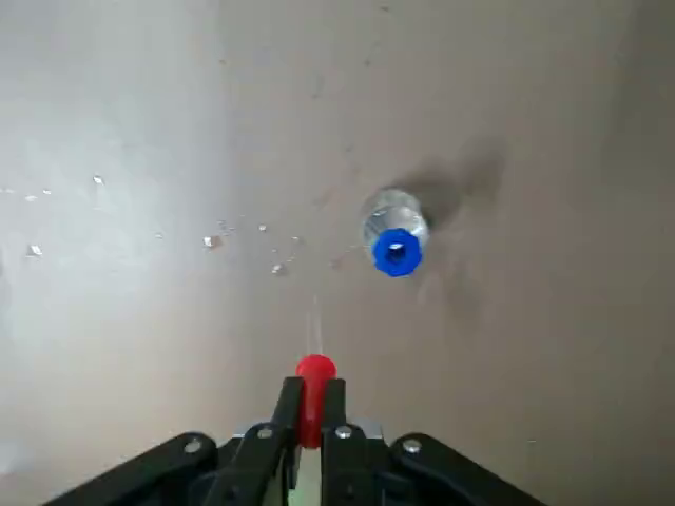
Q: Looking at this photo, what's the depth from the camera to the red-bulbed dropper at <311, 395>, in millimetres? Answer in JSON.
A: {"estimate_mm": 142}
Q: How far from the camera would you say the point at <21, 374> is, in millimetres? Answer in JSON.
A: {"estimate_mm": 488}
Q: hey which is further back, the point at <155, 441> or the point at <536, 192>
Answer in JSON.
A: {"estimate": "point at <155, 441>"}
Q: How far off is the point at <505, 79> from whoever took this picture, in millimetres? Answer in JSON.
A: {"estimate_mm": 342}
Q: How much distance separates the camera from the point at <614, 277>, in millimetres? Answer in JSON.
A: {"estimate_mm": 405}
